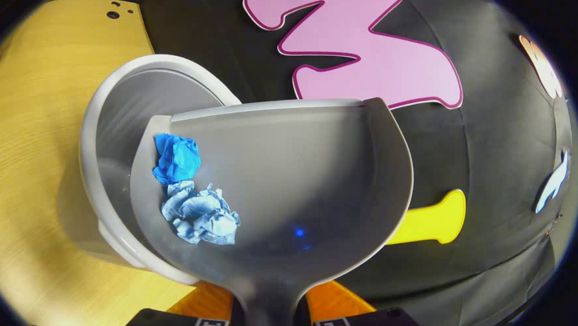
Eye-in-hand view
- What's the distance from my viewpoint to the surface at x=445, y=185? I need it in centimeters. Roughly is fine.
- About 35 centimeters
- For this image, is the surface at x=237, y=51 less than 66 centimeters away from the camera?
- Yep
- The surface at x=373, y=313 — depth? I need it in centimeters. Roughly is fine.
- About 6 centimeters
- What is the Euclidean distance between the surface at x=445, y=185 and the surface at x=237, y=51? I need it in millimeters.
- About 533 millimeters
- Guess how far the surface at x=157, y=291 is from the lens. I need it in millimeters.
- About 253 millimeters
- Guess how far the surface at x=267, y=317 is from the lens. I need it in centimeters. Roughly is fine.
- About 8 centimeters
